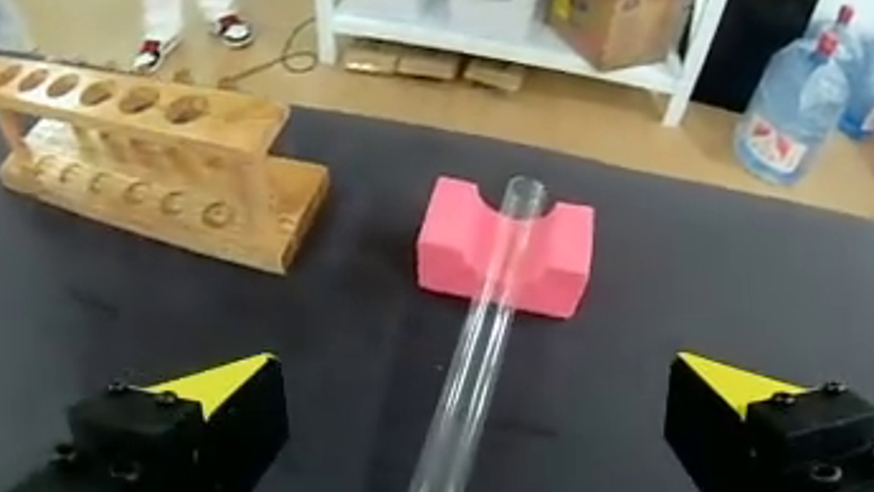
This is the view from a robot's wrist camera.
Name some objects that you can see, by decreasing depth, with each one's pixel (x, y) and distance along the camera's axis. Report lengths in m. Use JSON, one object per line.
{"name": "white metal shelf", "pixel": [543, 49], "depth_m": 1.556}
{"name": "blue water bottle", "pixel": [799, 100], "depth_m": 1.302}
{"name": "pink foam block", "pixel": [454, 242], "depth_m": 0.241}

